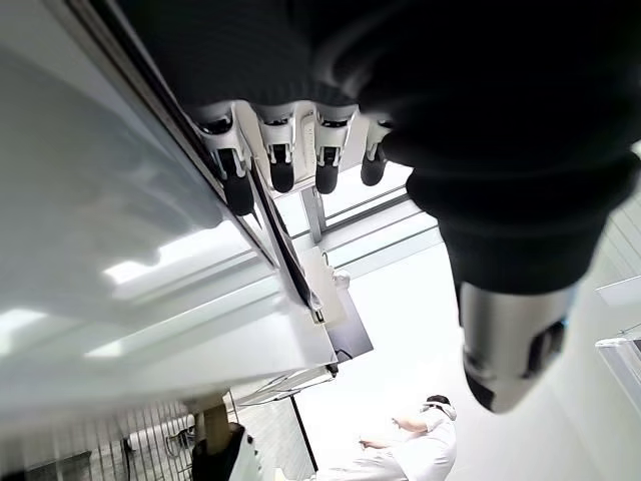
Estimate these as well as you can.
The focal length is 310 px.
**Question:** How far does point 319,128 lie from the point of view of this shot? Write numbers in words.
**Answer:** fifteen centimetres

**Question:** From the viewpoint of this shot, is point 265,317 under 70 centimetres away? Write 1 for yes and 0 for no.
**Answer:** 1

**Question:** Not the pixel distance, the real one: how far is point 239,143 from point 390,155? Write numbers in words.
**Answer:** nine centimetres

